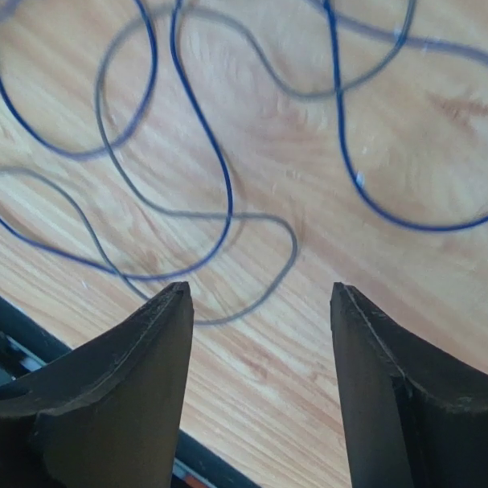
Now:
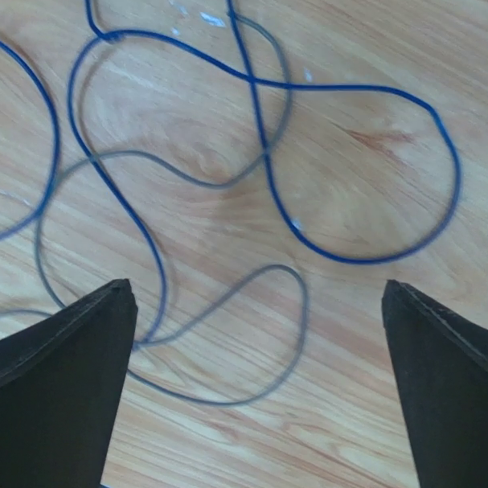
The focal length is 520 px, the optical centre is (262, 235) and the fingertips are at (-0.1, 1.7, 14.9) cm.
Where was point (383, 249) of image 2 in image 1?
[440, 219]
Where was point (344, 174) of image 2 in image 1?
[416, 136]
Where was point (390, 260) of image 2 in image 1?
[445, 231]
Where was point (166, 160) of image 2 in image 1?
[247, 97]
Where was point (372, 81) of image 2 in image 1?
[460, 46]
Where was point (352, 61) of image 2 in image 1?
[444, 22]
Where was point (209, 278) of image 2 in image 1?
[267, 218]
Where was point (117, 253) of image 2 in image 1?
[187, 180]
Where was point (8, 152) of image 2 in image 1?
[106, 69]
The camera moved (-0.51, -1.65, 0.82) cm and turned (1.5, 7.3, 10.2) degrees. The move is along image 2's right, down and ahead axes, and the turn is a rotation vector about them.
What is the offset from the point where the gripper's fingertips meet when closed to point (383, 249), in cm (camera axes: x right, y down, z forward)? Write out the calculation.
In image 1: (440, 219)
Lens distortion: small
Without the rotation = (440, 219) rotated by (-1.5, -7.3, -10.2) degrees = (365, 208)
Disparity in y = 208 - 249 = -41 px
Pixels from centre = 208 - 235 = -27 px
Depth = (focal length * move down - pixels from centre * move ahead) / disparity = (520 * (-1.65) - (-27) * 0.82) / (-41) = (-858 - (-22.14)) / (-41) = -835.86 / (-41) = 20.4 cm
Right of the camera = (x - centre x) * depth / focal length = (383 - 262) * 20.4 / 520 = 4.7 cm
Down from the camera = (y - centre y) * depth / focal length = (249 - 235) * 20.4 / 520 = 0.5 cm
Offset = (right, down, depth) - fingertips = (4.7, 0.5, 20.4) - (-0.1, 1.7, 14.9) = (4.8, -1.2, 5.5) cm
Is that point where the fingertips would close? no
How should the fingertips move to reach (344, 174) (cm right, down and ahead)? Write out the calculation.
In image 1: (416, 136)
Lens distortion: small
Without the rotation = (416, 136) rotated by (-1.5, -7.3, -10.2) degrees = (328, 133)
Disparity in y = 133 - 174 = -41 px
Pixels from centre = 133 - 235 = -102 px
Depth = (focal length * move down - pixels from centre * move ahead) / disparity = (520 * (-1.65) - (-102) * 0.82) / (-41) = (-858 - (-83.64)) / (-41) = -774.36 / (-41) = 18.9 cm
Right of the camera = (x - centre x) * depth / focal length = (344 - 262) * 18.9 / 520 = 3.0 cm
Down from the camera = (y - centre y) * depth / focal length = (174 - 235) * 18.9 / 520 = -2.2 cm
Offset = (right, down, depth) - fingertips = (3.0, -2.2, 18.9) - (-0.1, 1.7, 14.9) = (3.1, -3.9, 4.0) cm
Is that point where the fingertips would close? no
